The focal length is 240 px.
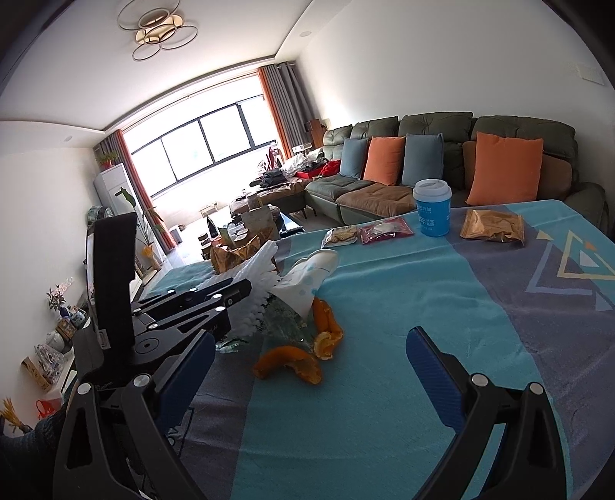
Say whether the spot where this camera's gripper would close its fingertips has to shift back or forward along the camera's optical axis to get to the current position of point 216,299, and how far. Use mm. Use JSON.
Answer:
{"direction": "forward", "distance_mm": 41}

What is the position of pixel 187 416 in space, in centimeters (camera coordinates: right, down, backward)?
(-12.1, 14.9, -17.5)

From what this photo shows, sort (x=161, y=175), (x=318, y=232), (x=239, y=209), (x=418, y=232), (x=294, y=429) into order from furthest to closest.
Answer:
(x=161, y=175) → (x=239, y=209) → (x=318, y=232) → (x=418, y=232) → (x=294, y=429)

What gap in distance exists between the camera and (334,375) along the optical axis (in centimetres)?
18.6

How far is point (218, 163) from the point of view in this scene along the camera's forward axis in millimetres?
3965

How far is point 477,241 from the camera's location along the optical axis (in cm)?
26.9

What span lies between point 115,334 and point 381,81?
2.577 metres

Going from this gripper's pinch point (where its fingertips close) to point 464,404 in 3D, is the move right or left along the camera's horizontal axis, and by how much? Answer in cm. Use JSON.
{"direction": "right", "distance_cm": 5.0}

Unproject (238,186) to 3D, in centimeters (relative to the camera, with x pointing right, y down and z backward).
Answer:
(-137.5, -155.4, -427.5)

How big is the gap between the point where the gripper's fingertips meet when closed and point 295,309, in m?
0.096

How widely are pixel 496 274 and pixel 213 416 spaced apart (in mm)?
333

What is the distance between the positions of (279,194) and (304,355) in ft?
7.861

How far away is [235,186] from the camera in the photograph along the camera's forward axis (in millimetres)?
4253

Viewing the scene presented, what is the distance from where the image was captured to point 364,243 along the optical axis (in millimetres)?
353

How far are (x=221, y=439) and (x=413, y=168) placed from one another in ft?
5.362

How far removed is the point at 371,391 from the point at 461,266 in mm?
184

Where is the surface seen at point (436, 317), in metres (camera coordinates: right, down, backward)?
(0.122, 0.049, -0.200)

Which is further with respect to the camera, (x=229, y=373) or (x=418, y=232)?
(x=418, y=232)

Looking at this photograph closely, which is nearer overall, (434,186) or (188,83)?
(434,186)

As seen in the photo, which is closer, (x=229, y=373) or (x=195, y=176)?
(x=229, y=373)

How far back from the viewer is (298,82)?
10.088 feet

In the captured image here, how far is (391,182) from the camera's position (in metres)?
1.617

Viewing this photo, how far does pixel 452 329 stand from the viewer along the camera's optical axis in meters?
0.181

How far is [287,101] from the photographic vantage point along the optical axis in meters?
3.170

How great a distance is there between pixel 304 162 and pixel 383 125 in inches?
51.50

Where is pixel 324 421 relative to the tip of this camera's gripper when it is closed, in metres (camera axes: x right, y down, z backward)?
(0.011, 0.081, -0.022)

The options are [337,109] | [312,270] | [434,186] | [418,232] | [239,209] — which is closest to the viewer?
[312,270]
